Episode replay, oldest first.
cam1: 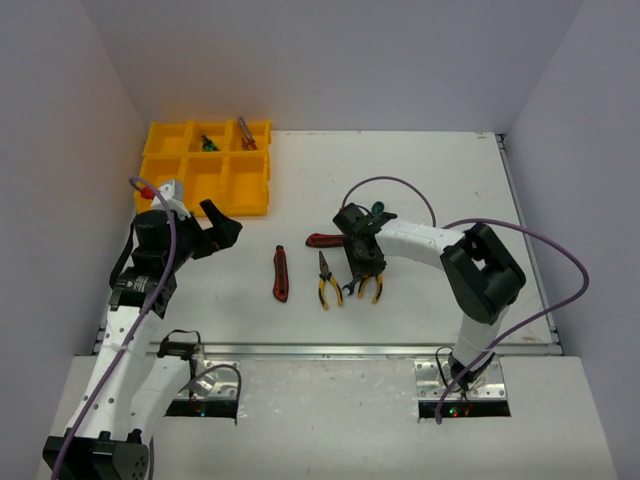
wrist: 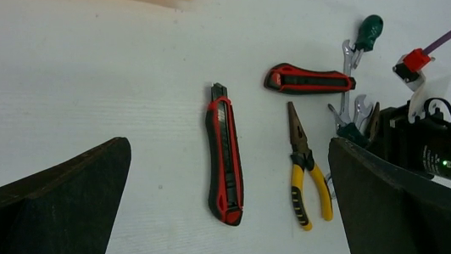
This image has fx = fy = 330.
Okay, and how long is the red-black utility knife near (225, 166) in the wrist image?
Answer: 15.4 centimeters
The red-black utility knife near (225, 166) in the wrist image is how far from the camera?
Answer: 36.6 centimeters
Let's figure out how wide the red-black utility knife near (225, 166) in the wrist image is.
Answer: 3.2 centimeters
